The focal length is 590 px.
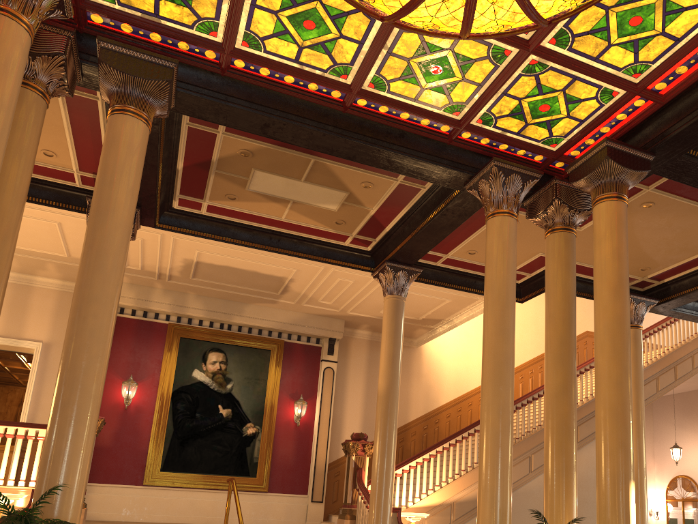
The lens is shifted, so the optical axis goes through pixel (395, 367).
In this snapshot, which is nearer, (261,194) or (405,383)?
(261,194)

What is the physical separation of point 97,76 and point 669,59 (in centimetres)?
530

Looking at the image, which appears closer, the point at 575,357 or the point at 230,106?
the point at 230,106

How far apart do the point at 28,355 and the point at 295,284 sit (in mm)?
5846

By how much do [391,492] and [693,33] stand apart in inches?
260

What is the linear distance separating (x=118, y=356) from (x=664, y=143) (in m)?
10.7

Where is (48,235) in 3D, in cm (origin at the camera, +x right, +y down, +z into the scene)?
(-601, -227, 1019)

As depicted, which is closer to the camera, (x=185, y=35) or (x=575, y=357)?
(x=185, y=35)

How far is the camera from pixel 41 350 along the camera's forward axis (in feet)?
39.3

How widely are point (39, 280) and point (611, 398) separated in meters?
11.7

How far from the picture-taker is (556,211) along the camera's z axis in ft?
22.9

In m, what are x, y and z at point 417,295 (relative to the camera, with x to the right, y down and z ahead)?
(0.43, -1.48, 12.13)

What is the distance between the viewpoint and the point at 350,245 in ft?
31.6

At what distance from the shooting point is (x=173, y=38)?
17.7 feet

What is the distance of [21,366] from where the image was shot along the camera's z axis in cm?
1365

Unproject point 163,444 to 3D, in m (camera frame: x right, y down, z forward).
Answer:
(-4.81, 1.60, 12.33)

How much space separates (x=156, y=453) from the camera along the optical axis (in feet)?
40.1

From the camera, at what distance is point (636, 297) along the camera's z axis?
33.8 ft

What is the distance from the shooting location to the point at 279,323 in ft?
44.0

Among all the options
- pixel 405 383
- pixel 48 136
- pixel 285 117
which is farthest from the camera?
pixel 405 383

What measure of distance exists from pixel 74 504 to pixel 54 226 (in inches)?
278

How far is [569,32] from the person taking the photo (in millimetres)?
5158

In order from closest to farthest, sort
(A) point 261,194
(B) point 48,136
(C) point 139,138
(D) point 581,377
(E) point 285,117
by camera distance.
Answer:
(C) point 139,138 < (E) point 285,117 < (B) point 48,136 < (A) point 261,194 < (D) point 581,377
